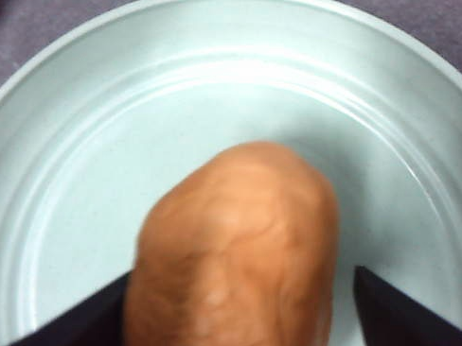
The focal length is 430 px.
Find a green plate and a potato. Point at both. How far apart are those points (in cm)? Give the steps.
Green plate: pixel (59, 145), depth ≈ 15.8 cm
Potato: pixel (221, 238), depth ≈ 8.4 cm
Offset in the image plane ≈ 6.8 cm
Depth offset = 15.8 - 8.4 = 7.4 cm
Distance = √(offset in the image plane² + depth offset²) = √(6.8² + 7.4²) = 10.0 cm
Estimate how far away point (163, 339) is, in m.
0.08
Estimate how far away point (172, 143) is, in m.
0.16
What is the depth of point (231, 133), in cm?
15.4
